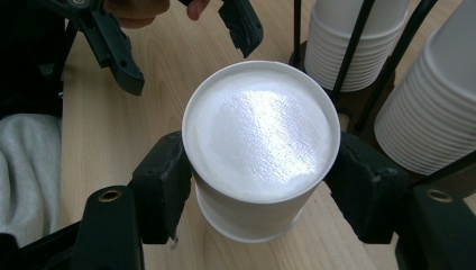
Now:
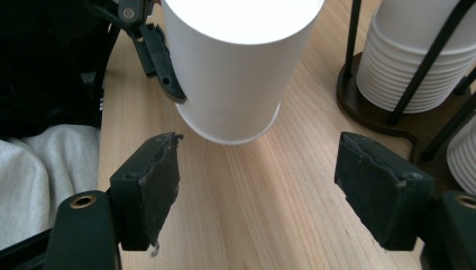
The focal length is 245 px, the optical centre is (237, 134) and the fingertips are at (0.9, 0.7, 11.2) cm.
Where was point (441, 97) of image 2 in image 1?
[371, 76]
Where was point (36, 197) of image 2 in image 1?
out of view
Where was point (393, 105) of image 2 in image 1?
[333, 84]
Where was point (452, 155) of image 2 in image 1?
[377, 125]
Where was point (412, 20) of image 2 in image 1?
[340, 9]
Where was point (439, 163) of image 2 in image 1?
[368, 132]
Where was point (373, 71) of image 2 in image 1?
[315, 55]
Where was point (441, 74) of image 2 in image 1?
[367, 56]
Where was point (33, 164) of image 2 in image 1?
out of view
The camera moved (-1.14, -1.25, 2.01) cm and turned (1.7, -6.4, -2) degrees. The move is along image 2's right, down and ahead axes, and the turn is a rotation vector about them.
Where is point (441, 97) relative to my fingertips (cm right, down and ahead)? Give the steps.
Same point in image 1: (371, 76)
Lens distortion: small
Without the rotation = (371, 76) rotated by (-1.7, 6.4, 2) degrees = (410, 85)
Shift in x = 410 - 441 = -31 px
Pixels from centre = 410 - 237 = 173 px
Depth = (focal length * move right - pixels from centre * move ahead) / shift = (245 * (-1.14) - 173 * 2.01) / (-31) = (-279.3 - 347.73) / (-31) = -627.03 / (-31) = 20.2 cm
Right of the camera ≈ 17.1 cm
Down from the camera ≈ -3.1 cm
From the fingertips = (right, down, depth) - fingertips = (17.1, -3.1, 20.2) - (0.9, 0.7, 11.2) = (16.2, -3.8, 9.0) cm
Between the fingers? no
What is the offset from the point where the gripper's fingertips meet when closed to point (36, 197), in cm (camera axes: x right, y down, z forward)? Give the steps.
Same point in image 1: out of view, so can't triangulate
Estimated depth ≈ 21.6 cm
Right of the camera ≈ -17.9 cm
Down from the camera ≈ 5.6 cm
From the fingertips = (right, down, depth) - fingertips = (-17.9, 5.6, 21.6) - (0.9, 0.7, 11.2) = (-18.8, 4.9, 10.4) cm
Between the fingers? no
